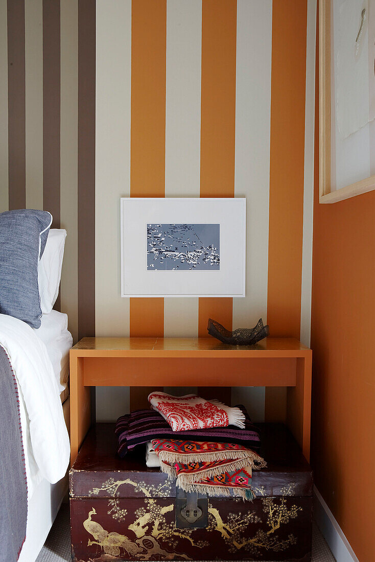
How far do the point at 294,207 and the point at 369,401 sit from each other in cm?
99

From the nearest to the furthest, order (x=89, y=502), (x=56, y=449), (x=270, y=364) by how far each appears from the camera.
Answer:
(x=56, y=449) → (x=89, y=502) → (x=270, y=364)

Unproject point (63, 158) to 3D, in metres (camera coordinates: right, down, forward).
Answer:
(-0.59, -0.58, 2.04)

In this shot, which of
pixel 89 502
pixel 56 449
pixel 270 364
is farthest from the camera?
pixel 270 364

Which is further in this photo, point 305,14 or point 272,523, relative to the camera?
point 305,14

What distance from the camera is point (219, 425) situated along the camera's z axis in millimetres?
1667

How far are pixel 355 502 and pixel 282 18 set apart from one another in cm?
205

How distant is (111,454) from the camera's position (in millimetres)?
1707

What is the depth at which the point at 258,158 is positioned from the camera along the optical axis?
6.67 feet

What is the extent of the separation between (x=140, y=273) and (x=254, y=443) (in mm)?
905

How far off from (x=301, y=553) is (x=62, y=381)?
1.13 m

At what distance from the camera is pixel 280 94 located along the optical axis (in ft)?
6.61

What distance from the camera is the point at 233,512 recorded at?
1.56 m

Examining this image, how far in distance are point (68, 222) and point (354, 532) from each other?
1.72m

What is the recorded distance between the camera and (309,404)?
175cm

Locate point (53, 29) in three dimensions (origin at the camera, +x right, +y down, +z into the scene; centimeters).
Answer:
(-63, -117, 201)

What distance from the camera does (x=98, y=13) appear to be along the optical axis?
6.56ft

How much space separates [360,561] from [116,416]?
1165mm

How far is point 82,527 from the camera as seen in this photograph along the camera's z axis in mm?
1571

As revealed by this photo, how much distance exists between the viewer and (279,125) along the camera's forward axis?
203 centimetres

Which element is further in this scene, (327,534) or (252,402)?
(252,402)

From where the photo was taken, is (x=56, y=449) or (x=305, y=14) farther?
(x=305, y=14)

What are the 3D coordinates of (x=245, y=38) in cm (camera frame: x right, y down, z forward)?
(27, -113, 200)
